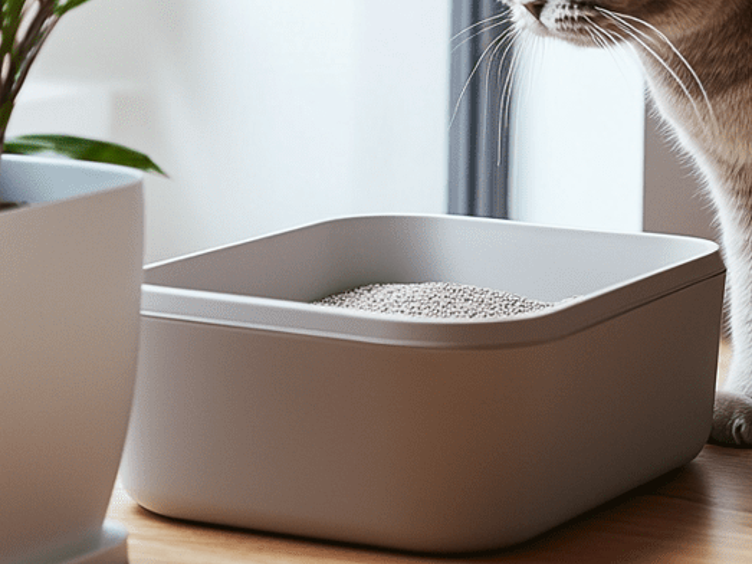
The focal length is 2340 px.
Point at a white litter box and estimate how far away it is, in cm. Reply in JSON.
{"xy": [422, 380], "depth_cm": 117.0}
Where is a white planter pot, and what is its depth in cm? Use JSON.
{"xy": [62, 373], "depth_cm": 111.0}
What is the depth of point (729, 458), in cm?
138.4
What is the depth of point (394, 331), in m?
1.173
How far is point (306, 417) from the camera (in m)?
1.187
